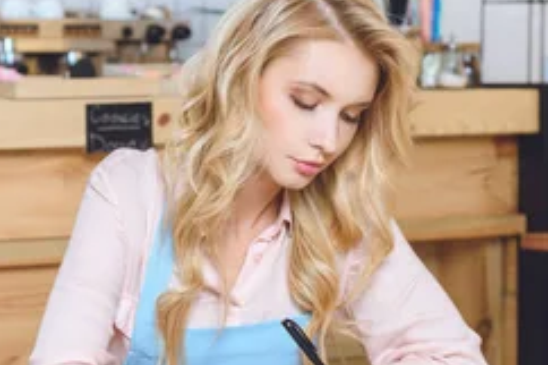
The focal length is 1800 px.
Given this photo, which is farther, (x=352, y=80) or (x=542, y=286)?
(x=542, y=286)

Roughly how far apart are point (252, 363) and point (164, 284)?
16 centimetres

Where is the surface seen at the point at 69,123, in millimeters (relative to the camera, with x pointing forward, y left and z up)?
(3820, 436, 125)

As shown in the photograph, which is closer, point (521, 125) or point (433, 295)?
point (433, 295)

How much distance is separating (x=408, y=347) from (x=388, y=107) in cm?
32

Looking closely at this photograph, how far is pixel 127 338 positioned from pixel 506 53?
2.91 meters

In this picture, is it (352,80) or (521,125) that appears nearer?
(352,80)

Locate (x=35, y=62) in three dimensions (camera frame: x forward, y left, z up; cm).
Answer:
(549, 73, 37)

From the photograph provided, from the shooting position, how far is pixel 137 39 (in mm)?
5616

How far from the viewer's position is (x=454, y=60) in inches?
178

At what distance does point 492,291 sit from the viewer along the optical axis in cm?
447

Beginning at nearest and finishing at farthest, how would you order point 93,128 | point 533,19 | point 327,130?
point 327,130 → point 93,128 → point 533,19

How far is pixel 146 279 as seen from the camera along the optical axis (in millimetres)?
2379

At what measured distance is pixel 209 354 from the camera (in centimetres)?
239

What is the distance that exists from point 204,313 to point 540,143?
7.18 ft

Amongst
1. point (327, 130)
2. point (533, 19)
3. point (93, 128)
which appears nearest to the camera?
point (327, 130)

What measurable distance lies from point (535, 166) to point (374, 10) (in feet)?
7.14

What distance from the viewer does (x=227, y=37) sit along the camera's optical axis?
236 cm

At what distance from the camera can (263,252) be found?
245cm

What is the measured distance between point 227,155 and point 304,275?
0.20 meters

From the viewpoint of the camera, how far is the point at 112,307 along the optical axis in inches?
91.7

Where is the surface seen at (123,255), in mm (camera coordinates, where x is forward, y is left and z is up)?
(2360, 198, -95)

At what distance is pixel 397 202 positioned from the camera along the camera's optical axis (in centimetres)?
428
